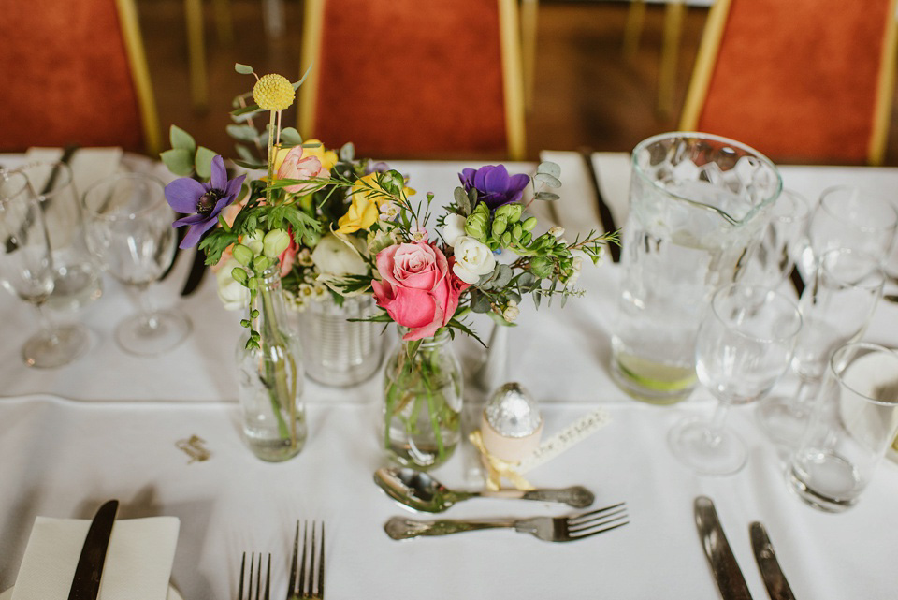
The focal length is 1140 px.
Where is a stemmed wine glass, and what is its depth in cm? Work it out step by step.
Pixel: (824, 334)
Endpoints: (774, 441), (861, 252)
Size in the image = sqrt((861 - 774)^2 + (441 - 252)^2) = 208 px
True size: about 17.2 cm
Distance from the camera = focal length * true size / size in the image = 1140 * 17.2 / 208 = 94.3 cm
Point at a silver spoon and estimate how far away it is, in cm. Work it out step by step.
Pixel: (445, 497)
Endpoints: (374, 482), (593, 499)
Size in the image = sqrt((593 - 374)^2 + (499 - 482)^2) = 220 px
True size: about 16.4 cm
Distance from the camera = focal length * true size / size in the image = 1140 * 16.4 / 220 = 85.0 cm
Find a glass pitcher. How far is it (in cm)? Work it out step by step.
Pixel: (682, 252)
Endpoints: (637, 398), (719, 138)
Size in the image = sqrt((719 - 637)^2 + (398 - 138)^2) = 273 px
True size: about 22.0 cm
Distance from the camera = focal length * true size / size in the image = 1140 * 22.0 / 273 = 91.9 cm
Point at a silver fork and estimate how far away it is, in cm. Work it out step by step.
Pixel: (520, 525)
Endpoints: (385, 529), (629, 521)
Size in the image = sqrt((629 - 385)^2 + (529 - 521)^2) = 244 px
True size: about 17.8 cm
Distance from the camera = focal length * true size / size in the image = 1140 * 17.8 / 244 = 83.2 cm
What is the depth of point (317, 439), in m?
0.894
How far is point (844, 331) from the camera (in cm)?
94.3
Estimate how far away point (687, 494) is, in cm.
86.2
